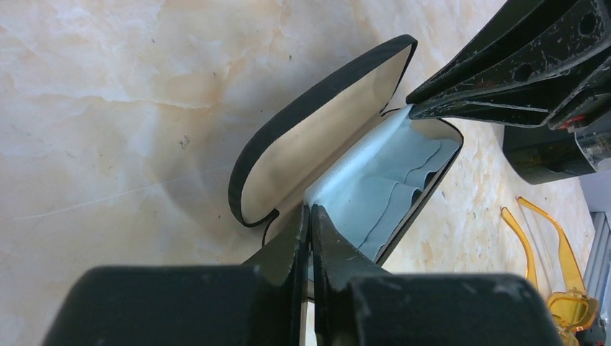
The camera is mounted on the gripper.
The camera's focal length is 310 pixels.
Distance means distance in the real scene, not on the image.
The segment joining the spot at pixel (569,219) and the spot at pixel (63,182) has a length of 0.61 m.
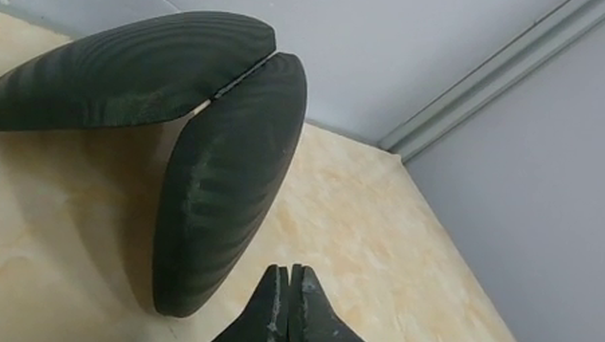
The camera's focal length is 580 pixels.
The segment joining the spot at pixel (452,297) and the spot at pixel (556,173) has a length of 0.19 m.
